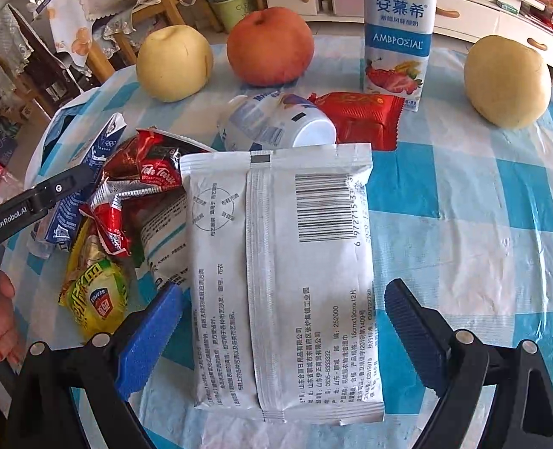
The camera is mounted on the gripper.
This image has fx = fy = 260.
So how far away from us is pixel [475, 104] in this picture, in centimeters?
15.2 cm or so.
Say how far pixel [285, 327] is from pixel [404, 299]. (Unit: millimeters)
About 49 mm.
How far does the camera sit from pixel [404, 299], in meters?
Roughly 0.089 m from the viewpoint.
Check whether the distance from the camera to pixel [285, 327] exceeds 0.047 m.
Yes
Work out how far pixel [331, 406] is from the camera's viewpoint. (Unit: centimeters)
Pixel [331, 406] sits about 10.3 cm away.
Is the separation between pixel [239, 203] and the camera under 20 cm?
Yes
